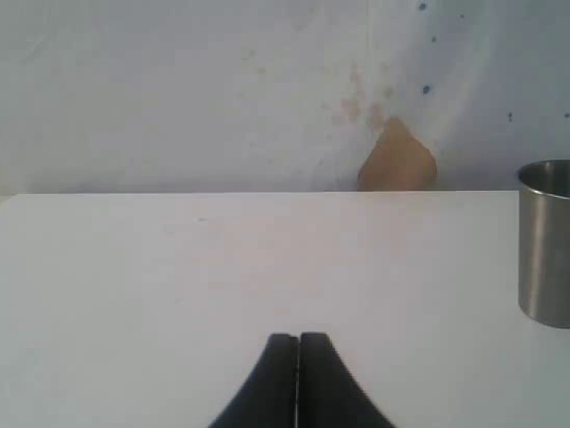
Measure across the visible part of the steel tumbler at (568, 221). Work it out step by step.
Actual size ≈ 14.0 cm
Opposite edges: (568, 160), (568, 327)
Size in the image = 327 - 160 = 167 px
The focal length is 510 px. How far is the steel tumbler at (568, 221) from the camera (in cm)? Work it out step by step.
Depth = focal length × actual size / size in the image = 510 × 14.0 / 167 = 42.8 cm
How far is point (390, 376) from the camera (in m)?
0.387
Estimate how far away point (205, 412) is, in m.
0.361
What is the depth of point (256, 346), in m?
0.424
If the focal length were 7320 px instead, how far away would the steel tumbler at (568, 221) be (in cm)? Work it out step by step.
Depth = focal length × actual size / size in the image = 7320 × 14.0 / 167 = 613.7 cm
